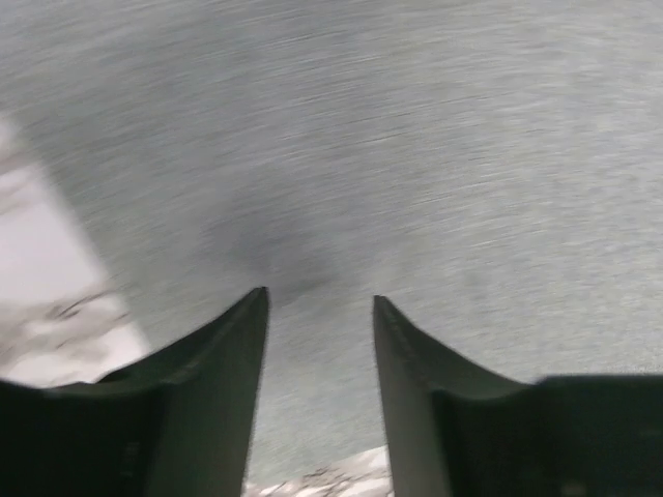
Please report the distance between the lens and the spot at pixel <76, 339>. ~0.172 metres.
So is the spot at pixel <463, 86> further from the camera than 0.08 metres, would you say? Yes.
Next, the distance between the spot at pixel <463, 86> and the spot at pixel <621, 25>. ~0.054 metres.
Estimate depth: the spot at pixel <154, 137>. ~0.132 metres.
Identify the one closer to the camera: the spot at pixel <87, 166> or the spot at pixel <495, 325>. The spot at pixel <87, 166>.
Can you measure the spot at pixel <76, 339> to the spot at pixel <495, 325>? ~0.194 metres.
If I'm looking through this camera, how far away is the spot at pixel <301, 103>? ~0.132 metres.
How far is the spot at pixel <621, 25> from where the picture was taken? ~0.133 metres.
